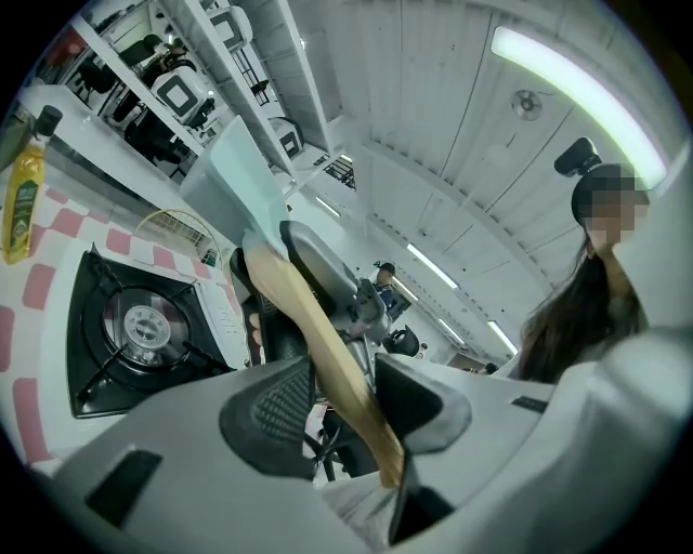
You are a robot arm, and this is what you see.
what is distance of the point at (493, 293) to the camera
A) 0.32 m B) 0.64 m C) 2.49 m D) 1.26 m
C) 2.49 m
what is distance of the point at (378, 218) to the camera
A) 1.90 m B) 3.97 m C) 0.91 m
B) 3.97 m
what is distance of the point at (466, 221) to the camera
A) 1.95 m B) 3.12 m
A) 1.95 m
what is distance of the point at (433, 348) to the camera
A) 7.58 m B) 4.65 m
B) 4.65 m
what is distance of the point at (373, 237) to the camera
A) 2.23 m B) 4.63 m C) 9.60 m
B) 4.63 m
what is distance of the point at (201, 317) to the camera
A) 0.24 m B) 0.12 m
A) 0.24 m
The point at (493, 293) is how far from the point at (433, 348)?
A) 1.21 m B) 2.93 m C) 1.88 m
B) 2.93 m
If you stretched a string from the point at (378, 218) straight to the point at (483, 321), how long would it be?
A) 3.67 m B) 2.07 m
A) 3.67 m
